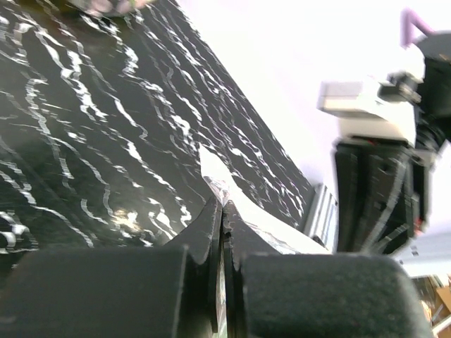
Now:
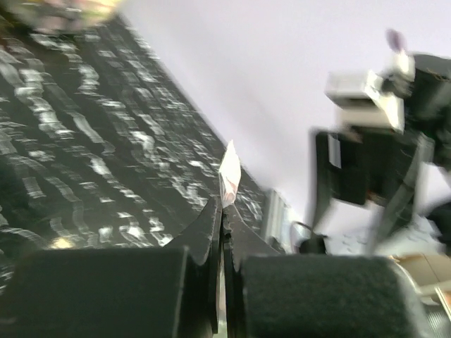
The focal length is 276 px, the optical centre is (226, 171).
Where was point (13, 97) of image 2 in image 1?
[59, 79]
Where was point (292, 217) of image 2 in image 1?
hidden
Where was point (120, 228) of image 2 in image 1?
[150, 214]
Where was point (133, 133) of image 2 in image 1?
[174, 117]
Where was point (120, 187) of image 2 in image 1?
[153, 172]
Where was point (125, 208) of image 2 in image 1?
[157, 194]
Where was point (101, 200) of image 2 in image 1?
[134, 184]
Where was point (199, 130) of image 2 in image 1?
[246, 117]
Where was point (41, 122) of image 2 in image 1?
[83, 104]
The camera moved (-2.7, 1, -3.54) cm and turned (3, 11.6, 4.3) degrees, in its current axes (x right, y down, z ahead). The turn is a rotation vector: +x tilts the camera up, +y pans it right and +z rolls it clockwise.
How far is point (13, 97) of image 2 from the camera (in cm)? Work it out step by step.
In image 1: (59, 79)
Lens distortion: small
Corrected for the turn = (59, 79) rotated by (-3, -11.6, -4.3) degrees = (-33, 98)
Parallax in x = -33 − 13 = -46 px
Pixels from centre = -33 − 226 = -259 px
Depth = (focal length × move right − pixels from centre × move ahead) ÷ parallax = (276 × (-2.7) − (-259) × (-3.54)) ÷ (-46) = (-745.2 − 916.86) ÷ (-46) = -1662.06 ÷ (-46) = 36.1 cm
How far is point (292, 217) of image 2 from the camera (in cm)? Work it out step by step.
In image 1: hidden, so can't triangulate
Depth ≈ 93.5 cm
